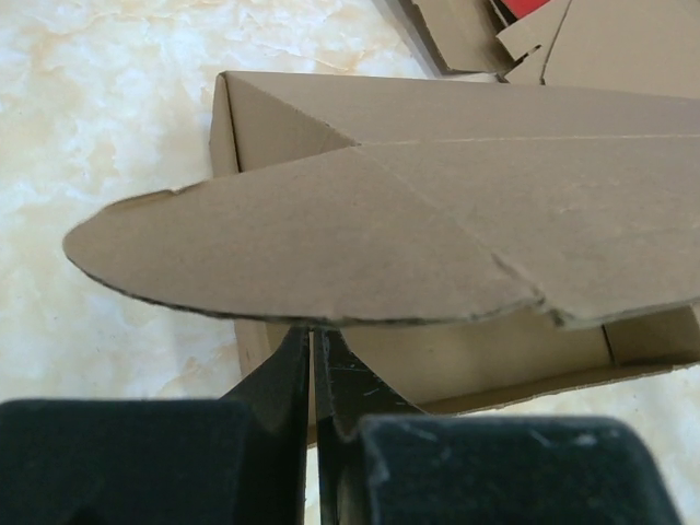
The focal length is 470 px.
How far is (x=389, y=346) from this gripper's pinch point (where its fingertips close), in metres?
0.130

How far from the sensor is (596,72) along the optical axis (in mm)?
429

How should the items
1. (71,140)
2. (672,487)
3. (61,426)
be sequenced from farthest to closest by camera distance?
1. (672,487)
2. (71,140)
3. (61,426)

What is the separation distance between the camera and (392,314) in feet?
0.202

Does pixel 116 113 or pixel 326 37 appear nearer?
pixel 116 113

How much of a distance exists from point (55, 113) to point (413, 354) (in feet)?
0.831

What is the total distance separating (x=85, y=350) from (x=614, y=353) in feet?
1.029

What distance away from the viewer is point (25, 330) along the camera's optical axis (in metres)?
0.218

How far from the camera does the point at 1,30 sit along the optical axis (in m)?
0.272

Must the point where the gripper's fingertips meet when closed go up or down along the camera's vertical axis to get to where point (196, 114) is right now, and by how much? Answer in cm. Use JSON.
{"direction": "up", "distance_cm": 11.5}

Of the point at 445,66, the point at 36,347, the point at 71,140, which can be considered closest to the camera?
the point at 36,347

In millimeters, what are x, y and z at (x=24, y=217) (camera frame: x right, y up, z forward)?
(-173, 24, 237)

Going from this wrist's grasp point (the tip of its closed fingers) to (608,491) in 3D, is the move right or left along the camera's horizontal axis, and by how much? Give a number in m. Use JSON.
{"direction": "right", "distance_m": 0.028}

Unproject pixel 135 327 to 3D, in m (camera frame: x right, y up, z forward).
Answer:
(-0.112, -0.034, 0.237)

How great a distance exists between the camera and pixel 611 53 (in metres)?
0.451

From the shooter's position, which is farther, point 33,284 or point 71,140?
point 71,140

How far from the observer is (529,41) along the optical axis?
1.351ft

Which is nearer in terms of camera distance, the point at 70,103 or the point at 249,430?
the point at 249,430

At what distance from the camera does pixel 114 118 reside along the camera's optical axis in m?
0.277

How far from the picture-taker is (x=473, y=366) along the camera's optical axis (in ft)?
0.940

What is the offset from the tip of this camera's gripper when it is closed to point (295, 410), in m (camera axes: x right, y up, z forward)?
(0.002, -0.005, -0.073)

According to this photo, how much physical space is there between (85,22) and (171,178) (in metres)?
0.127

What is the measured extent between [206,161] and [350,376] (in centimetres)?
23.0

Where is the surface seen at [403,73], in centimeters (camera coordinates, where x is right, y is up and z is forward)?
(4.1, 15.0, 37.9)

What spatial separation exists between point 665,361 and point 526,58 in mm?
256

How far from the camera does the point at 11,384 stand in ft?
0.682

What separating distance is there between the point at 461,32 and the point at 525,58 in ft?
0.191
